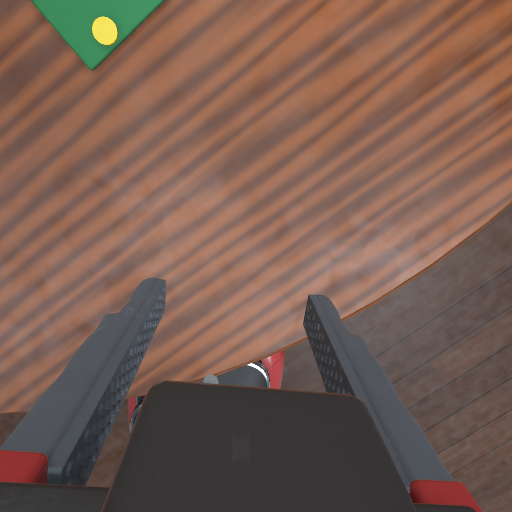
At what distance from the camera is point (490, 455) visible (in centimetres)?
142.1

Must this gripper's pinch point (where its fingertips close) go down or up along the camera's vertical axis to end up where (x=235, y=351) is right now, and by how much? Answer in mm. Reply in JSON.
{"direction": "down", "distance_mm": 64}

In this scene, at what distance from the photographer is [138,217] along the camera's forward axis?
269 mm

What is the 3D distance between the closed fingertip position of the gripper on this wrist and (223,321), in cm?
14.0

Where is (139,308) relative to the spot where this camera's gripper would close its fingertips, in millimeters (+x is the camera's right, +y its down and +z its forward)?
(-35, -3, -37)

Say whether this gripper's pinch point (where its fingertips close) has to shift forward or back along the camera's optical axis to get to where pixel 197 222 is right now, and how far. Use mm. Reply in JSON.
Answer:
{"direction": "forward", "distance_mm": 106}

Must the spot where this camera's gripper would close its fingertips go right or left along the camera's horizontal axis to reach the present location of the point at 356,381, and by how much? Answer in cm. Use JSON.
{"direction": "right", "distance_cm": 4.0}

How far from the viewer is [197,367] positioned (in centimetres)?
31.4

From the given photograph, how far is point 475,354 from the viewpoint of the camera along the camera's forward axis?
1.259 m

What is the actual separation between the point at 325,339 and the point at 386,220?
17.9 centimetres

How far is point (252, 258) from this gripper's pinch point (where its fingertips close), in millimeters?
119

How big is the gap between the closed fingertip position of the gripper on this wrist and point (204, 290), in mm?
129

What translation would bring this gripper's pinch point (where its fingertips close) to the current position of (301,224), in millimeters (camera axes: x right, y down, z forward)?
(46, -48, 111)

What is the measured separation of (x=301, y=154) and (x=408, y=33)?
0.355ft

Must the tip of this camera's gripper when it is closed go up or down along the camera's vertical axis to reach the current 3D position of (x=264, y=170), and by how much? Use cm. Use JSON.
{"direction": "up", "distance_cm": 8.8}

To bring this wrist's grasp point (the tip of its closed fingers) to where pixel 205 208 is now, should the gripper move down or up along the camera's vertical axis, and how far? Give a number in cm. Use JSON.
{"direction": "up", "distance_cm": 6.0}

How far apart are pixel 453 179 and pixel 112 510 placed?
0.307 m

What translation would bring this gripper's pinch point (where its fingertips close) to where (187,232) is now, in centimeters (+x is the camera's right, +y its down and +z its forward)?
(-4.6, -4.1, 10.8)

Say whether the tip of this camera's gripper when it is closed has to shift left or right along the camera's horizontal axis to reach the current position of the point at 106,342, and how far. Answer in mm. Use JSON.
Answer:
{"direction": "left", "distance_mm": 37}

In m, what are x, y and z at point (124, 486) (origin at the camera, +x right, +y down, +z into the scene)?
(-0.013, 0.022, 0.033)
